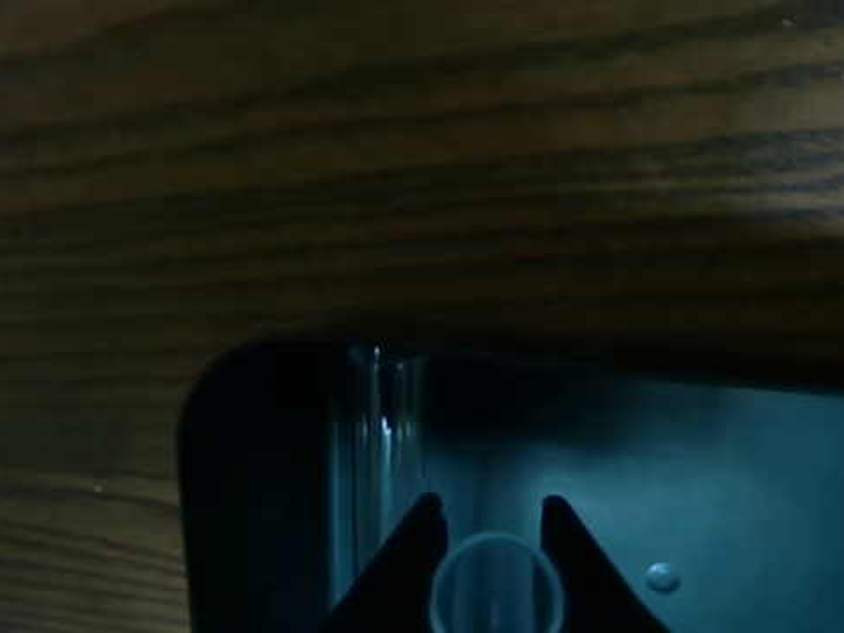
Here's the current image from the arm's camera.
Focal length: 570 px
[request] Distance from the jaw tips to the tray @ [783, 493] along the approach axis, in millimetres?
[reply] 29 mm
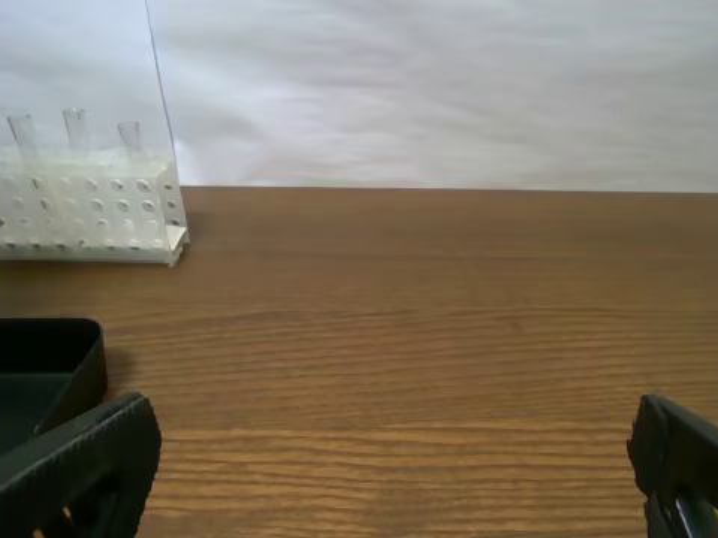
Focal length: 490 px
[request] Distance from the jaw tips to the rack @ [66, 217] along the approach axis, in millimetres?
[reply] 295 mm
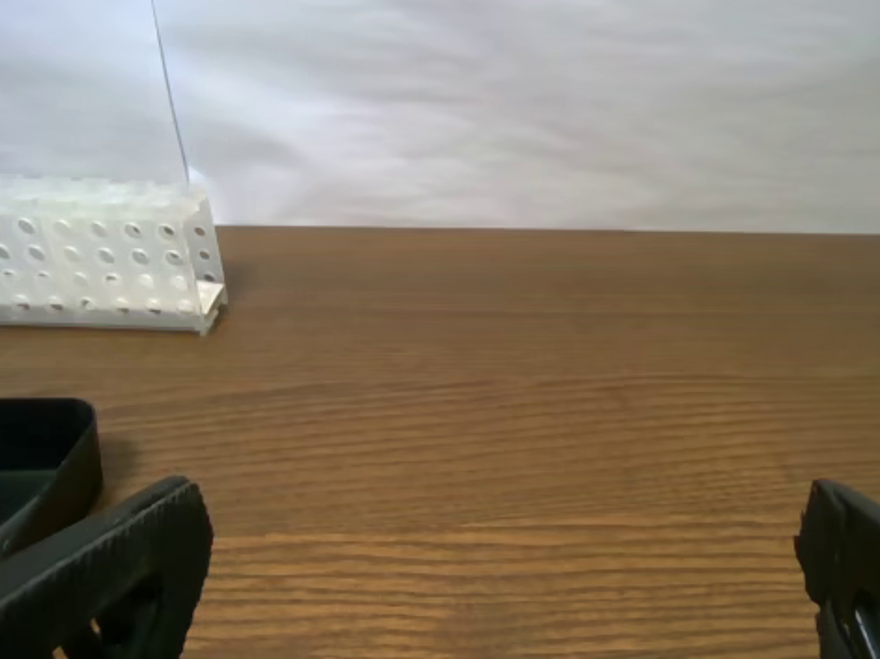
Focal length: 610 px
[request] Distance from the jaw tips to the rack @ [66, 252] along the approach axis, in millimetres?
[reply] 282 mm
